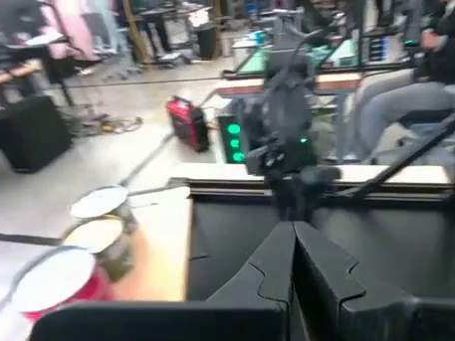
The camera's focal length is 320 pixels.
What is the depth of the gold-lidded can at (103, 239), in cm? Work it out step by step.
Real size: about 9.9 cm
Opposite edges: (81, 222), (134, 263)
Size in pixels = sqrt((134 - 81)^2 + (263 - 222)^2) = 67 px
Distance = focal length * real size / size in pixels = 320 * 9.9 / 67 = 47.3 cm
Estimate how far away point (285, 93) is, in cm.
46.7
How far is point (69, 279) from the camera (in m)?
0.345
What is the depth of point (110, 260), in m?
0.444
